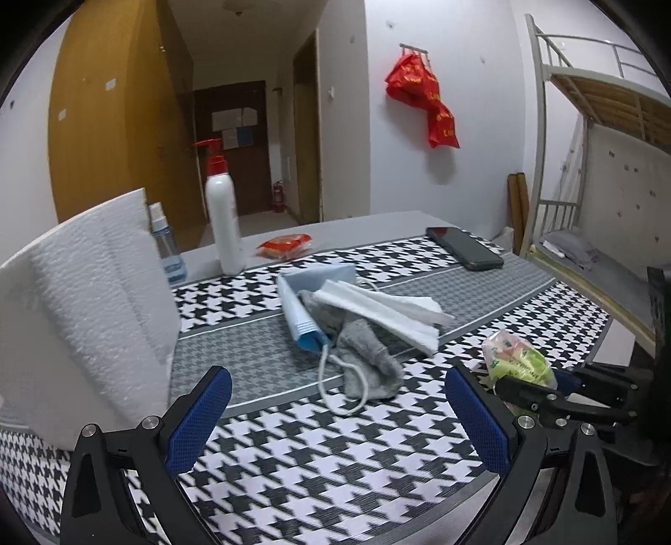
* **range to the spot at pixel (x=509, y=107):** 1.3 meters.
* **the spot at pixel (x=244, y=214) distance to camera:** 3.6 meters.
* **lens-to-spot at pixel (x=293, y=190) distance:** 3.0 meters.
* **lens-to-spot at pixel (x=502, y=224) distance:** 1.9 meters.
